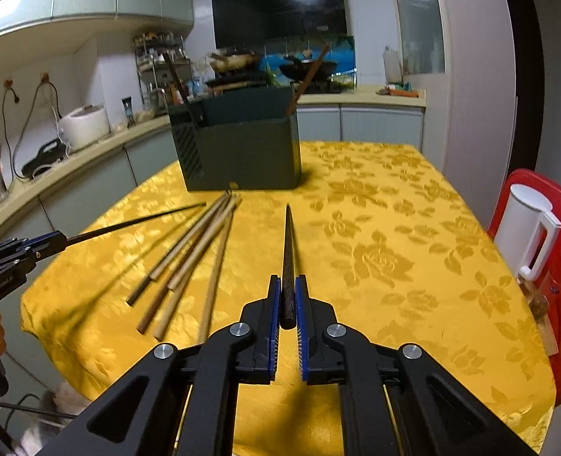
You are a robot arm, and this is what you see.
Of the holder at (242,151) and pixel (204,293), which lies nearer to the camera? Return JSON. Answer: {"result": "pixel (204,293)"}
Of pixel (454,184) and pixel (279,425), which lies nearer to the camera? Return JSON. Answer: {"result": "pixel (279,425)"}
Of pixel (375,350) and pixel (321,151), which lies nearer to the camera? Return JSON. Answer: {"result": "pixel (375,350)"}
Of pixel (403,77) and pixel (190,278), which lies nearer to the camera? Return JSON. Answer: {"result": "pixel (190,278)"}
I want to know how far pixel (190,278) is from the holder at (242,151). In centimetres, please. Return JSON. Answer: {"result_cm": 21.5}
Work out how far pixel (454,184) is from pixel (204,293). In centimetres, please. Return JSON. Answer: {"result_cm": 91.9}
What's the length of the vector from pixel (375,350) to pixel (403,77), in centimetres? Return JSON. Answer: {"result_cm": 157.9}
